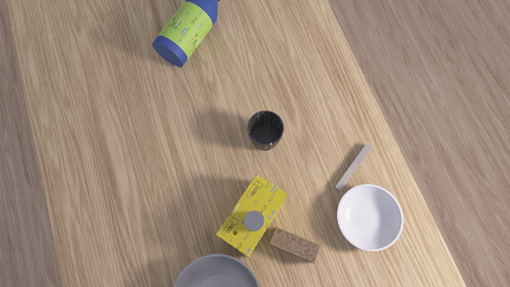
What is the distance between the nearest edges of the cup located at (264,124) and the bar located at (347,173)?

0.117 m

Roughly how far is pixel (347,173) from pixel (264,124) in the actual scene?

0.161 m

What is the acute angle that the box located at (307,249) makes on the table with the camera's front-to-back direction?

67 degrees

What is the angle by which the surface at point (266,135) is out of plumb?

90 degrees

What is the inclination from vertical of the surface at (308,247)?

90 degrees

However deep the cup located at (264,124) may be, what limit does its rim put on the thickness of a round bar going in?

0.054 m

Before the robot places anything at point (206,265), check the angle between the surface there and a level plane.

53 degrees

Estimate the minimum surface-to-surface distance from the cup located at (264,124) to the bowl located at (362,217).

0.132 m

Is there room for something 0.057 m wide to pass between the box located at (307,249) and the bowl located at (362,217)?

no

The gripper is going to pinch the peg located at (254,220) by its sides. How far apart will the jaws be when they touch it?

0.028 m

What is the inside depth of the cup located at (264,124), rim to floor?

0.050 m

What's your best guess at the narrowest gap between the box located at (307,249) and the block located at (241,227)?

0.010 m

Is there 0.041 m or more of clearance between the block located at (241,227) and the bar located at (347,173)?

yes

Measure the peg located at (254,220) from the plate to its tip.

0.019 m

